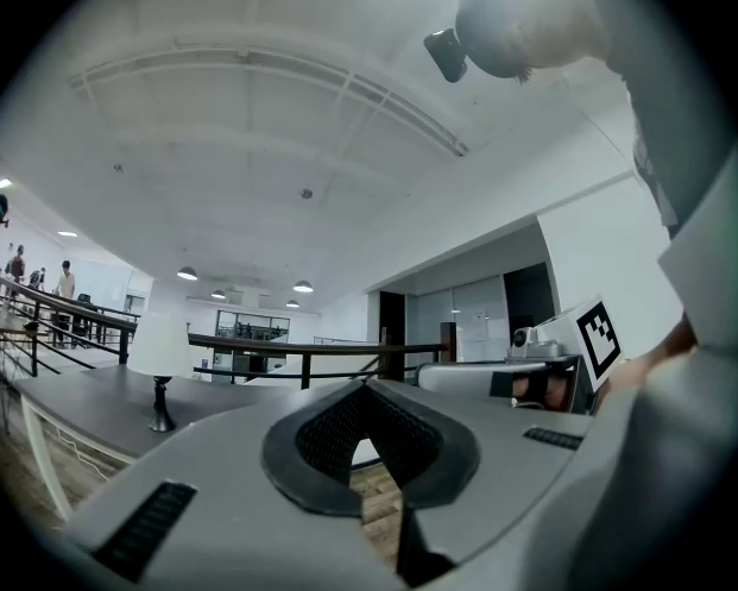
For this image, determine the depth of the spot at (371,175).
A) 2.61 m
B) 1.30 m
C) 10.55 m
D) 5.25 m
A)
How far into the scene is the spot at (248,167), counting from the camera?
A) 2.23 m
B) 1.35 m
C) 0.81 m
A)
the depth at the spot at (263,207)?
A) 0.98 m
B) 5.75 m
C) 1.76 m
D) 3.19 m
D)
whats closer to the camera the spot at (259,212) or the spot at (219,171)
A) the spot at (219,171)
B) the spot at (259,212)
A)
Please tell me the depth of the spot at (415,177) as seen from the camera.
A) 7.73 m
B) 13.31 m
C) 2.60 m
D) 4.48 m
C)
What distance separates the spot at (378,349) from the camera?
A) 1.56 m
B) 0.28 m
C) 0.88 m
D) 0.50 m
A)
